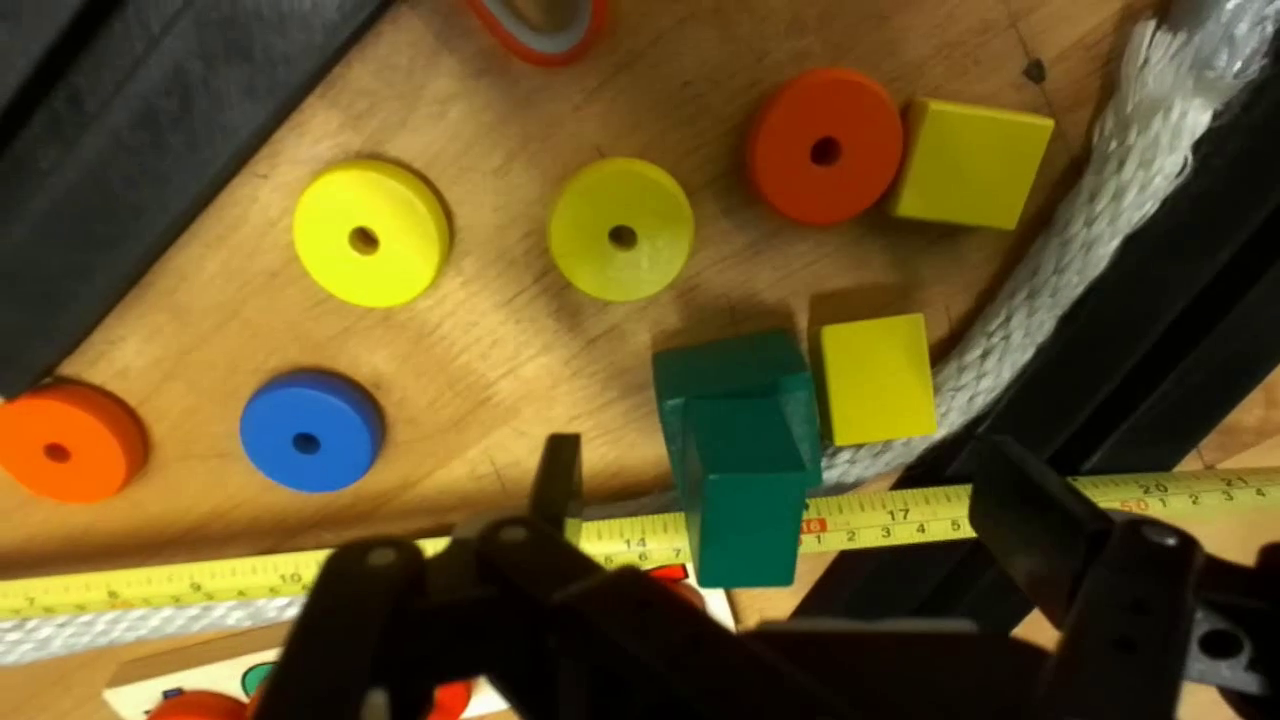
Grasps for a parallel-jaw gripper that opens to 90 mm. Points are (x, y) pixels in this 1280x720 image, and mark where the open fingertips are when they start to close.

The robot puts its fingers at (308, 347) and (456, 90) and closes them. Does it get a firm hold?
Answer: Yes

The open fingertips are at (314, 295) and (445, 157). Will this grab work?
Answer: Yes

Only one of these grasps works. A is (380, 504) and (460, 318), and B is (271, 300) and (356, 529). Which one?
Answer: B

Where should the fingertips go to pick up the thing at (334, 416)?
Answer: [[216, 374], [410, 470]]

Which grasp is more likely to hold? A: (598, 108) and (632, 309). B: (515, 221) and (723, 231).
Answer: B

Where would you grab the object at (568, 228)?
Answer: [[510, 233], [732, 218]]

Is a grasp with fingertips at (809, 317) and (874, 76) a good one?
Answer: No

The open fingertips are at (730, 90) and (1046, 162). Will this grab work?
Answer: Yes

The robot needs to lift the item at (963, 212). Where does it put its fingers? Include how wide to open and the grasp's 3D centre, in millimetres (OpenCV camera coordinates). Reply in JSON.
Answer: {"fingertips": [[854, 256], [920, 29]], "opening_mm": 56, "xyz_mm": [60, -54, 184]}

